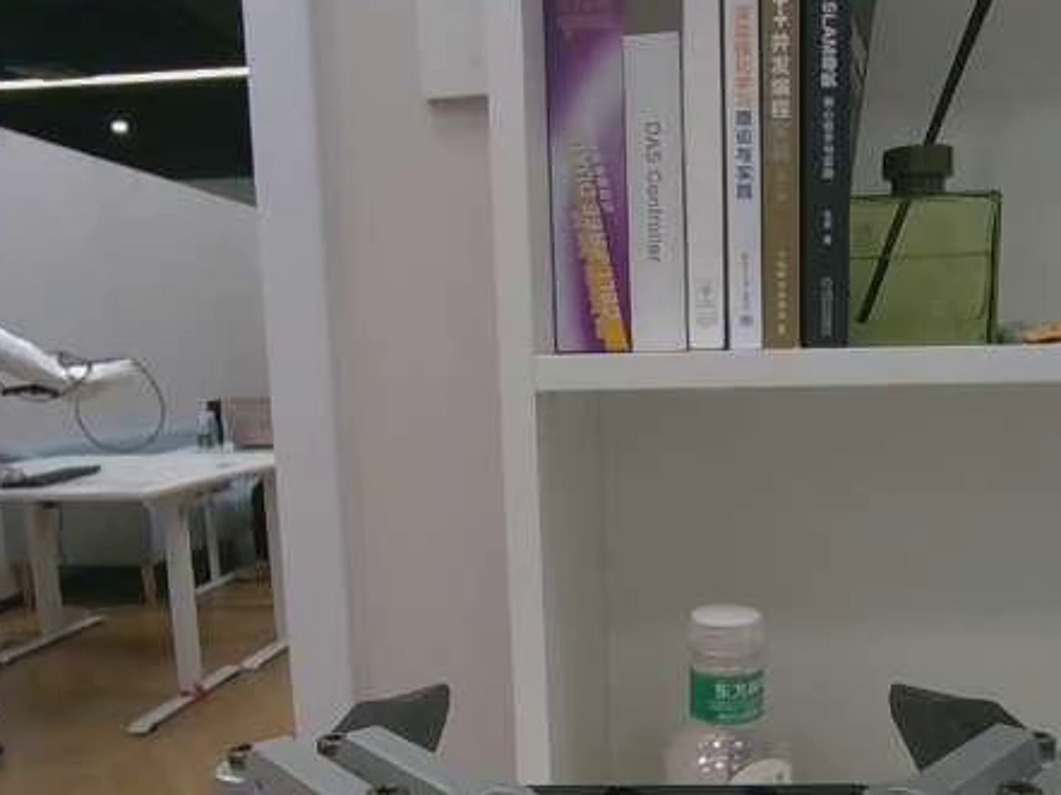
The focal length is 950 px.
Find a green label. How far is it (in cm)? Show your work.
Position in the image: (718, 700)
Edges: (692, 697), (762, 697)
Apparent size = 762 - 692 = 70 px
Actual size ≈ 3.7 cm
Distance from the camera = focal length * actual size / apparent size = 950 * 3.7 / 70 = 50.2 cm
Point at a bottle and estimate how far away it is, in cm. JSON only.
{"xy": [723, 748], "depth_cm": 50.5}
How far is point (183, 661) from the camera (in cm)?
301.3
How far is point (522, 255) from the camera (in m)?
0.464
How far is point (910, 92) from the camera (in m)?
0.656
